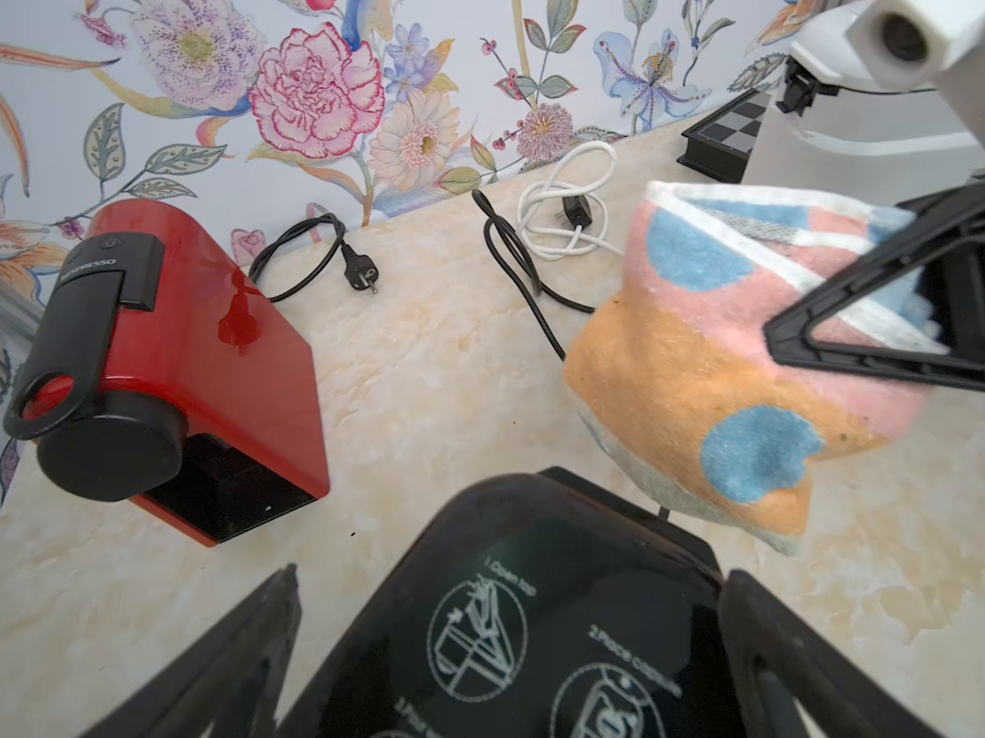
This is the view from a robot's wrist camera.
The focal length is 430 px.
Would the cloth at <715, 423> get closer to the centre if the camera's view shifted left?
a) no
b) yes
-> a
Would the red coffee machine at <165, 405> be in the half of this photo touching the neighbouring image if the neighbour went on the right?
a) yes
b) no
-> b
